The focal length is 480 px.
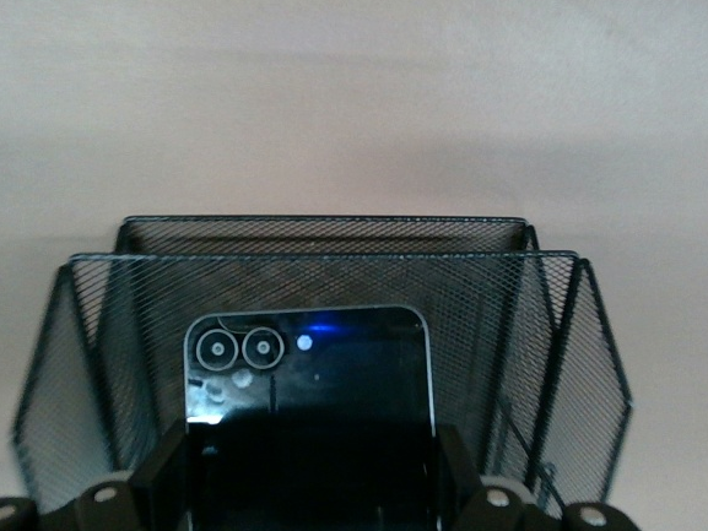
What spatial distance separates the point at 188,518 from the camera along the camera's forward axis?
0.463 feet

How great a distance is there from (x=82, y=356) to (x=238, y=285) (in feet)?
0.31

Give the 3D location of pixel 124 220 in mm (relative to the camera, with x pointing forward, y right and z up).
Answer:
(270, -132, 26)

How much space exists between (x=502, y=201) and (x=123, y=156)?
0.22 meters

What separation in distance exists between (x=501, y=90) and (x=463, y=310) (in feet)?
0.45

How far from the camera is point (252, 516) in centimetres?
14.3

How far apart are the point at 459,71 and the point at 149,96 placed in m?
0.17

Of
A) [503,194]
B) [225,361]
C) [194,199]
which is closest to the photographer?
[225,361]

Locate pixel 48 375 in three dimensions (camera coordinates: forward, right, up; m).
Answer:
(0.189, -0.124, -0.045)

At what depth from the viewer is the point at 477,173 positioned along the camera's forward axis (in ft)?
0.94

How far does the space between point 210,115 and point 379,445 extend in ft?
0.65

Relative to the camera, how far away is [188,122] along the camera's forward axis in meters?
0.26

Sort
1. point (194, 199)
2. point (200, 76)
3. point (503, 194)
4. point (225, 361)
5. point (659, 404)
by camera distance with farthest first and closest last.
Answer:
point (659, 404)
point (503, 194)
point (194, 199)
point (200, 76)
point (225, 361)

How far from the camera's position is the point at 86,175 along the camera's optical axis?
0.26 m

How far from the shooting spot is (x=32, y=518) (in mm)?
105

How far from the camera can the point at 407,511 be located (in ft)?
0.47

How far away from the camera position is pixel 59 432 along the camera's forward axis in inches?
7.74

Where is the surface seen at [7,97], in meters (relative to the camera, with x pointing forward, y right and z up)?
(0.242, -0.179, 0.087)

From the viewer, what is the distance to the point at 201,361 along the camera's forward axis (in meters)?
0.14

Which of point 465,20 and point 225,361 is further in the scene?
point 465,20

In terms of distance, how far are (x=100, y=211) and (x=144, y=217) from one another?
0.03 metres

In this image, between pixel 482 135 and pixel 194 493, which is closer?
pixel 194 493

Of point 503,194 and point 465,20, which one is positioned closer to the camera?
point 465,20
